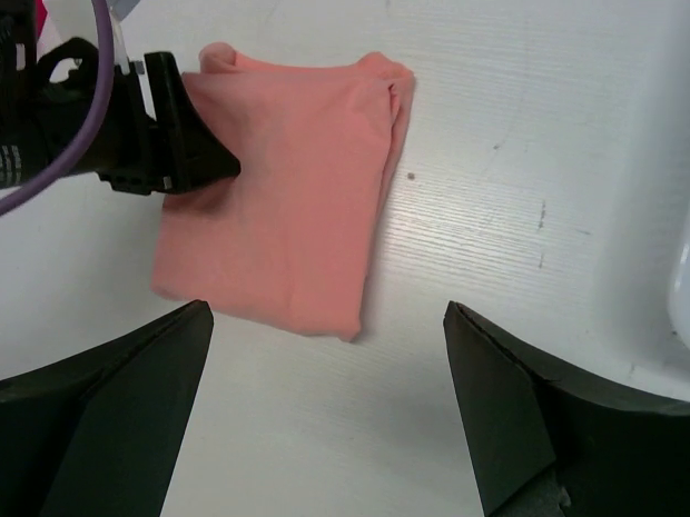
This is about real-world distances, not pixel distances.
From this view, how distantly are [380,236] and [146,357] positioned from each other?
0.958 feet

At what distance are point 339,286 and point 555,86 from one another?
0.783ft

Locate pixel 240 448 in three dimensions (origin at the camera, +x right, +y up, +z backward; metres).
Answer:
(-0.097, -0.177, -0.400)

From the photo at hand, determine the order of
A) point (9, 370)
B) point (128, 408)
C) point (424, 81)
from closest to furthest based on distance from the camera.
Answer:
point (128, 408) < point (424, 81) < point (9, 370)

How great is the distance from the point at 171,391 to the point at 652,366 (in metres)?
0.347

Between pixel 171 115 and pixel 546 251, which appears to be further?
pixel 546 251

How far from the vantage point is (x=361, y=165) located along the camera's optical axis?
1.189 feet

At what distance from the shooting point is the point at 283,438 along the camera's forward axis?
391 mm

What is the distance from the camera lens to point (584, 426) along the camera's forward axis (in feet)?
0.210

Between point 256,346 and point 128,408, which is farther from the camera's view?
point 256,346

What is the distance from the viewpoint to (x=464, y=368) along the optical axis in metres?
0.127

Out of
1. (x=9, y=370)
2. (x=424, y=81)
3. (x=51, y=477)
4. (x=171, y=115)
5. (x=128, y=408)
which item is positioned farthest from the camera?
(x=9, y=370)

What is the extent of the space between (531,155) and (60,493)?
36.6 centimetres

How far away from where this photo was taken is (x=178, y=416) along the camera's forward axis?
0.399ft

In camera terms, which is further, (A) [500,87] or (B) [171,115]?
(A) [500,87]

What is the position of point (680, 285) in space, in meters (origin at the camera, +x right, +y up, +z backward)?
(0.185, -0.015, -0.237)

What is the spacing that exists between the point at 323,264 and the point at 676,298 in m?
0.233

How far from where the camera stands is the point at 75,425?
0.246ft

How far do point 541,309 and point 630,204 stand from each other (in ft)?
0.345

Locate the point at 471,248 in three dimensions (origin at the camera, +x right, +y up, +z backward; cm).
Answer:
(10.4, 0.8, -36.0)

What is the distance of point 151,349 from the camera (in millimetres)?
104

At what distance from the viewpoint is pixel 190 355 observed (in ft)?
0.429

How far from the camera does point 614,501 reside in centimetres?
6.1
